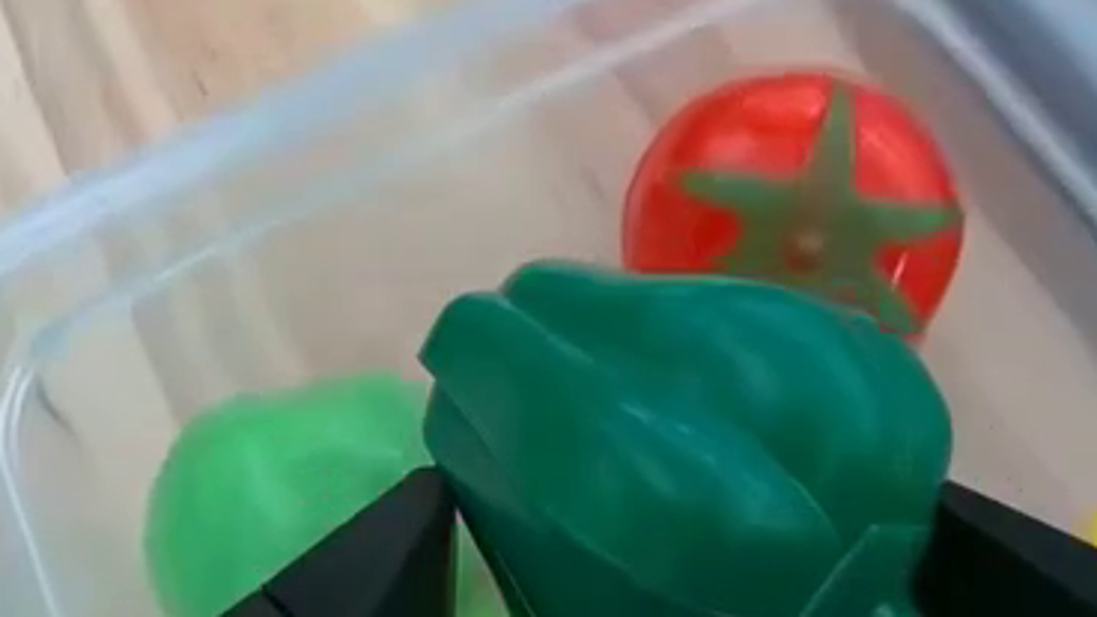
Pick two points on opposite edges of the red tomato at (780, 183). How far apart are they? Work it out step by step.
True size ≈ 5.1 cm
Opposite edges: (646, 152), (960, 226)
Apparent size = √((960 - 646)² + (226 - 152)²) = 323 px
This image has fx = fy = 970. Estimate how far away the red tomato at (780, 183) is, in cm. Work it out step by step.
Distance from the camera = focal length × true size / apparent size = 970 × 5.1 / 323 = 15.3 cm
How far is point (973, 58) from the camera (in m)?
0.158
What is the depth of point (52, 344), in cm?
19.3
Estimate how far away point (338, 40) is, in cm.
22.0
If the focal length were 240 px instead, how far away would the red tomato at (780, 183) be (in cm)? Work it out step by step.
Distance from the camera = focal length × true size / apparent size = 240 × 5.1 / 323 = 3.8 cm
